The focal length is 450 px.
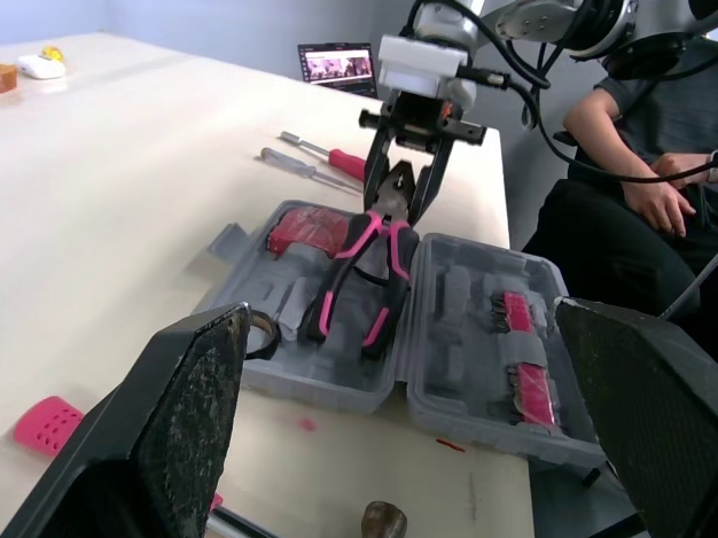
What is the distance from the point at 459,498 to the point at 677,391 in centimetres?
17.5

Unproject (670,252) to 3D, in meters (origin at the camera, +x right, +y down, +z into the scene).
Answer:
(0.558, -0.028, 0.794)

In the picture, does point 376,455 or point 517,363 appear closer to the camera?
point 376,455

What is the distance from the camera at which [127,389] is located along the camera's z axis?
0.064 metres

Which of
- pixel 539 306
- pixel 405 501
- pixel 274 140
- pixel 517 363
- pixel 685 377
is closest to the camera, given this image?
pixel 685 377

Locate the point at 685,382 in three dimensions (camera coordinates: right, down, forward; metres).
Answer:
(0.046, 0.016, 0.062)

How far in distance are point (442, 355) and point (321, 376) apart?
0.079m

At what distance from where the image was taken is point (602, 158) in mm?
982

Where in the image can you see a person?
[635, 166]

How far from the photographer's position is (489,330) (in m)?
0.306

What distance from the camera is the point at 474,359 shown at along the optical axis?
28.1 centimetres

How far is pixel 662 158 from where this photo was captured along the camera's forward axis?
0.922 metres

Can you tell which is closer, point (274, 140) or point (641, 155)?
point (274, 140)

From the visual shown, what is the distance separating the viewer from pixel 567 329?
0.331ft

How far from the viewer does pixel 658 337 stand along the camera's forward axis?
70mm

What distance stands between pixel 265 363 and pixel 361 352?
0.056 metres

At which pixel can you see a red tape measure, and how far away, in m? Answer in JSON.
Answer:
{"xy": [305, 229], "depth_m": 0.354}

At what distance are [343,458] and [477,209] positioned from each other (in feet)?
1.093

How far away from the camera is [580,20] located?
331 millimetres
